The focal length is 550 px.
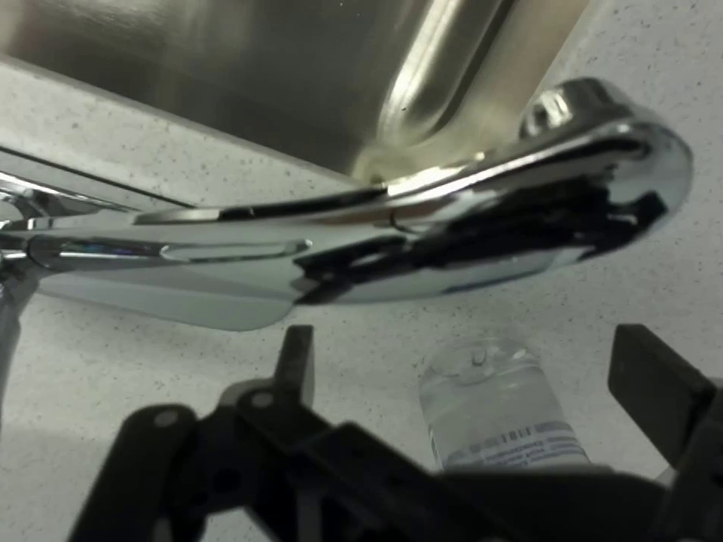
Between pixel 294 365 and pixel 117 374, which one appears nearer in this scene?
pixel 294 365

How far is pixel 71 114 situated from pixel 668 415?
231mm

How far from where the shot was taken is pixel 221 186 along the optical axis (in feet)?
0.808

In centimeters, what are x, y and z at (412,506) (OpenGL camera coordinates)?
(0.7, -3.4, -7.9)

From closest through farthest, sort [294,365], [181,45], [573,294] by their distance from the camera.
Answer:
[294,365] < [573,294] < [181,45]

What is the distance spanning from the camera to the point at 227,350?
12.00 inches

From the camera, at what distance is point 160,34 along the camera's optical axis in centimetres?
33.6

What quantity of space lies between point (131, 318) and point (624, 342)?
0.763 feet

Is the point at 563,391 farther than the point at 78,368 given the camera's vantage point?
Yes

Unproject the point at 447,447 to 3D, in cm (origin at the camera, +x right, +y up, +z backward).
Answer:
(4.8, -9.8, -30.6)

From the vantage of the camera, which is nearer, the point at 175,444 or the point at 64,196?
the point at 175,444

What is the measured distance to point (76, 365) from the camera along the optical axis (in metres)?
0.299

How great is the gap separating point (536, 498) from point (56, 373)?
288 millimetres

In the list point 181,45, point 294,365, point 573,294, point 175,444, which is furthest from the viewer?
point 181,45

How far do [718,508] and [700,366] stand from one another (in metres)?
0.311

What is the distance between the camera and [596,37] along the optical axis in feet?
0.737

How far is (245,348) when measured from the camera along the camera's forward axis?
30.5 centimetres

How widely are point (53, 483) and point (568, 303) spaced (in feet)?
1.073

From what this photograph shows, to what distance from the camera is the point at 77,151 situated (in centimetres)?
23.0

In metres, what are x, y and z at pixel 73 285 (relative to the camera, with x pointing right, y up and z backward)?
(-0.135, -0.007, -0.257)

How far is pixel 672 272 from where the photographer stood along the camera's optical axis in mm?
297

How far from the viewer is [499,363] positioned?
31.7 centimetres
